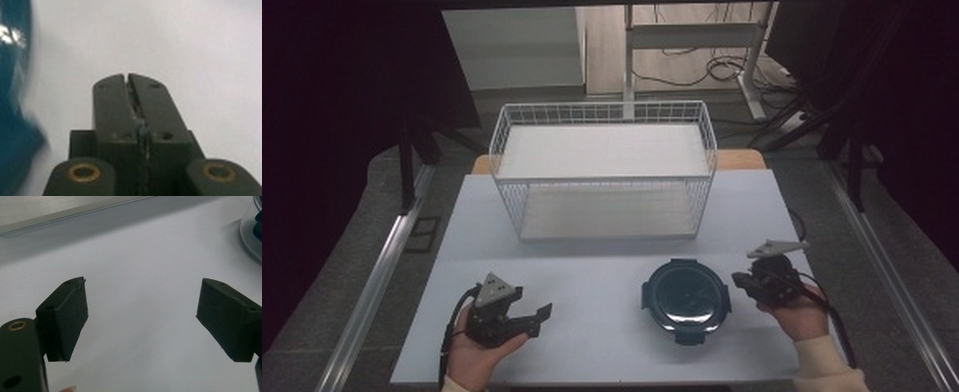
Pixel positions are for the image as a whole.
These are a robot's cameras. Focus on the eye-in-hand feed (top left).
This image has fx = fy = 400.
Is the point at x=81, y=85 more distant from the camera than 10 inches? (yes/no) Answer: no
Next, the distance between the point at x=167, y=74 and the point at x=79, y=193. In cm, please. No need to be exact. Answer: 12 centimeters
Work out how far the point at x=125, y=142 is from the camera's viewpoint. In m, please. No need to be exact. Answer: 0.08 meters
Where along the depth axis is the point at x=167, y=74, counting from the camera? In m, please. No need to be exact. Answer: 0.18 meters
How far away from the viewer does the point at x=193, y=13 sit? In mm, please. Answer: 192 millimeters
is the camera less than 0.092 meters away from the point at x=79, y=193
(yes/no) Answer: yes
